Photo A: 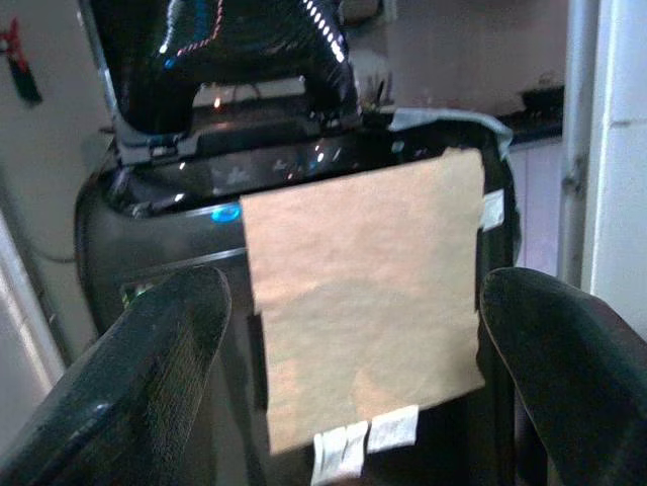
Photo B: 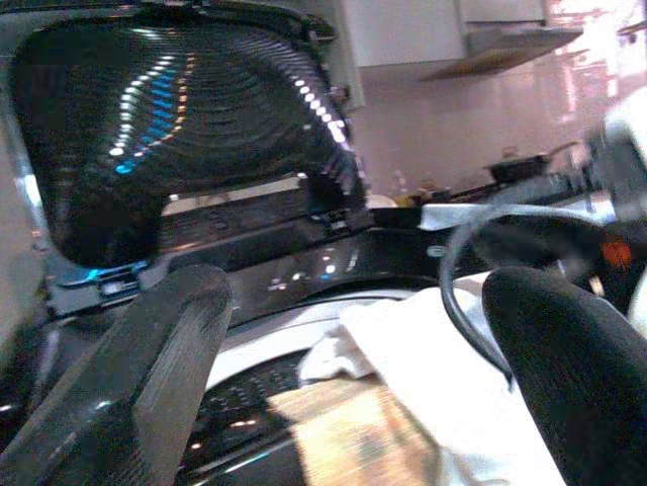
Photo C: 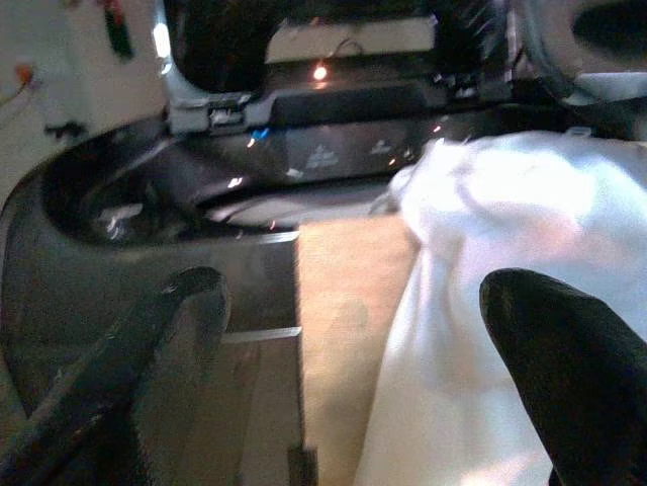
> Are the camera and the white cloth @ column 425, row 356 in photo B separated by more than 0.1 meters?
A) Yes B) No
A
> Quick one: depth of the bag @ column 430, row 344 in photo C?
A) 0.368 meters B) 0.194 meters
B
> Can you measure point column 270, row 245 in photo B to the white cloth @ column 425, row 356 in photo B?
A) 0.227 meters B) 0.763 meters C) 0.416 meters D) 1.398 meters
C
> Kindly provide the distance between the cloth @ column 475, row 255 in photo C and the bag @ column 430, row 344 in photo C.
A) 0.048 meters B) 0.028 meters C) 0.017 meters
A
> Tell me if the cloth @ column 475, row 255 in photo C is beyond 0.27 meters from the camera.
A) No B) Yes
A
